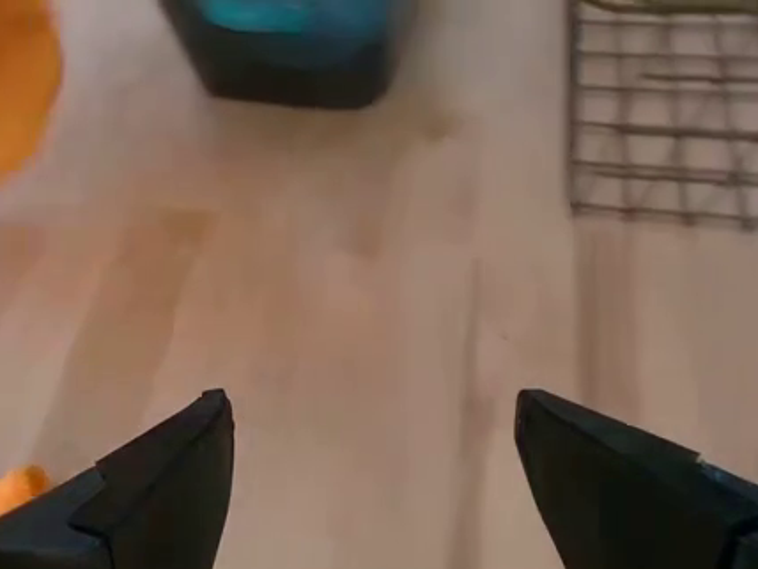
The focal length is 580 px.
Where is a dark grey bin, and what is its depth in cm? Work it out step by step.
Location: (280, 71)
Edge pixels: (186, 54), (395, 54)
Span in the image = 395 − 186 = 209 px
Real span ≈ 12.0 cm
Distance from the camera = focal length × real span ÷ span in the image = 580 × 12.0 ÷ 209 = 33.3 cm
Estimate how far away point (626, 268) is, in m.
0.26
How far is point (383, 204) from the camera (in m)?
0.30
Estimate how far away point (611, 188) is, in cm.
28.3
